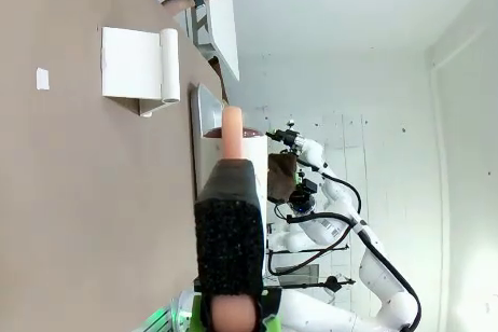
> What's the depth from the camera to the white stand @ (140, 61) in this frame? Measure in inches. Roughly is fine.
21 inches
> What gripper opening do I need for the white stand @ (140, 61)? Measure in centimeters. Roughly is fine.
11 centimeters
